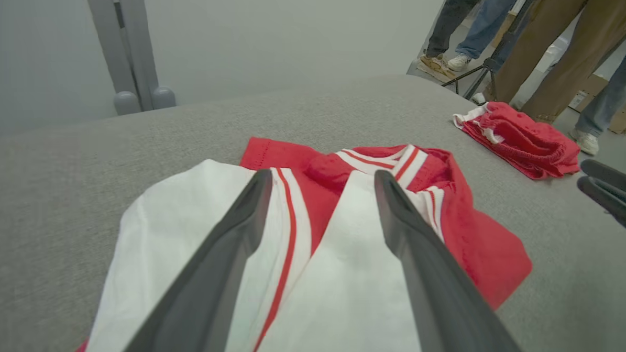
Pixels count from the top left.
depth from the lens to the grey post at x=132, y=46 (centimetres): 43
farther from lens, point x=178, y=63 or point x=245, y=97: point x=178, y=63
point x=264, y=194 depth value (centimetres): 9
